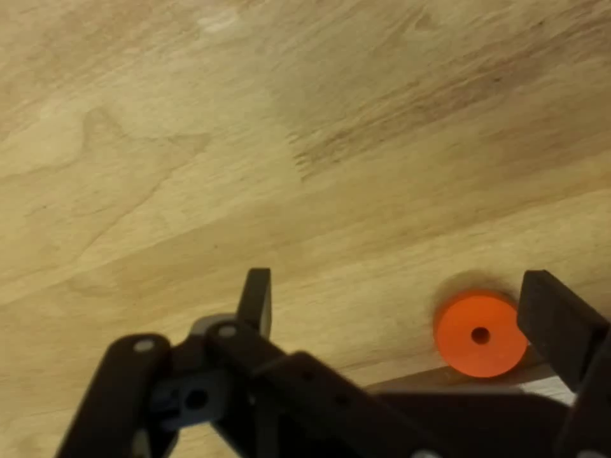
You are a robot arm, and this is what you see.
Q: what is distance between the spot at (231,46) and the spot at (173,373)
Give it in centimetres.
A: 14.7 cm
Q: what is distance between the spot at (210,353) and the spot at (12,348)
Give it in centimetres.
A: 21.0 cm
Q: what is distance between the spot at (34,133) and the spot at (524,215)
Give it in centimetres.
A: 23.1 cm
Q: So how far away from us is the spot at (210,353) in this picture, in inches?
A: 4.3 in
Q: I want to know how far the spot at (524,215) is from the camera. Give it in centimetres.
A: 18.8 cm
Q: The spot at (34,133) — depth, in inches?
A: 9.2 in
